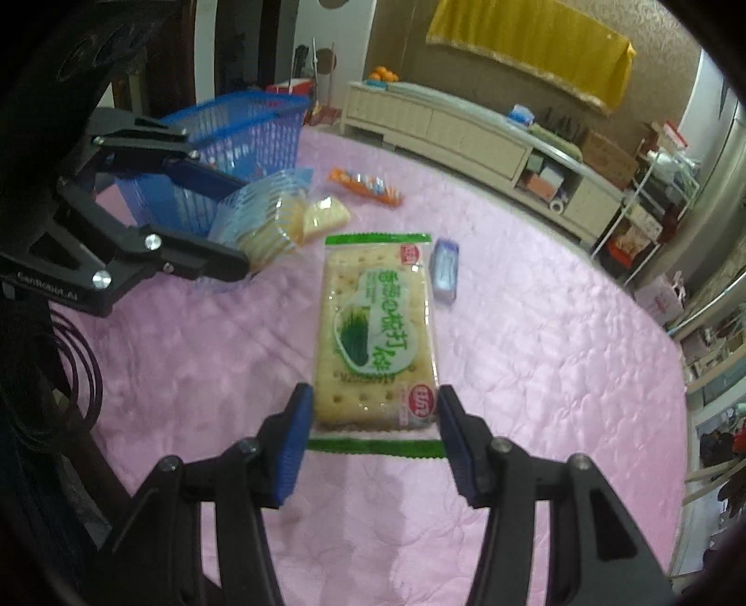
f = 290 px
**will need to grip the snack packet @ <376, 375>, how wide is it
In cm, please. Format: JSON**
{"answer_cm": 5.4}

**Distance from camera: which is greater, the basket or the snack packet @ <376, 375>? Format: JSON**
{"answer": "basket"}

